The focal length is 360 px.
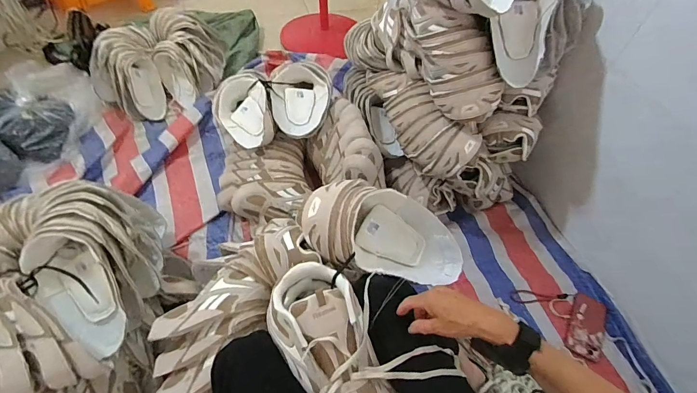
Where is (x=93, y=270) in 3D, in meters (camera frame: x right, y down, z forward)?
(-0.494, 0.143, 0.691)

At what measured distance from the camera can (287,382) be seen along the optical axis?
0.497 metres

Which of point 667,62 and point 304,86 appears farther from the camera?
point 304,86

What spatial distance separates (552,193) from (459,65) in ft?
1.683

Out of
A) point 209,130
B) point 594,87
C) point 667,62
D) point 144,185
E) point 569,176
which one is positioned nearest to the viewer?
point 667,62

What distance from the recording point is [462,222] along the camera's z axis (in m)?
1.030

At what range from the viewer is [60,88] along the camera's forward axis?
125.0 cm

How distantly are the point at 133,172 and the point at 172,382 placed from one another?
2.207 ft

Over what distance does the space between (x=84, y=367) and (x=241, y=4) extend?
5.568 feet

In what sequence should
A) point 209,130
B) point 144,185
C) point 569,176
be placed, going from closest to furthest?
1. point 569,176
2. point 144,185
3. point 209,130

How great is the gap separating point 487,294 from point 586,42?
631 mm

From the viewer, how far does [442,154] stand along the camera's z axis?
2.798 ft

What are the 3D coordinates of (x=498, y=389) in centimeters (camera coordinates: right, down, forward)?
(30.1, 38.9, 71.8)

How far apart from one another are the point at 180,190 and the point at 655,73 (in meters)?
1.230

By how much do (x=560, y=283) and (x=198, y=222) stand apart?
0.992 metres

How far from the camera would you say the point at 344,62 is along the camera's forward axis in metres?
1.396

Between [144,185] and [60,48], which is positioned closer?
[144,185]

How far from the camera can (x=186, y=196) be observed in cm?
106.0

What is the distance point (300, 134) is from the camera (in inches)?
39.96

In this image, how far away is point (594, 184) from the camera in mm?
879

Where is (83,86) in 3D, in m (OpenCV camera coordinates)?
(-0.963, -0.400, 1.293)

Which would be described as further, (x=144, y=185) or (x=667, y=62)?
(x=144, y=185)

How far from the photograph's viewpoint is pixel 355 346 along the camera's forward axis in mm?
481
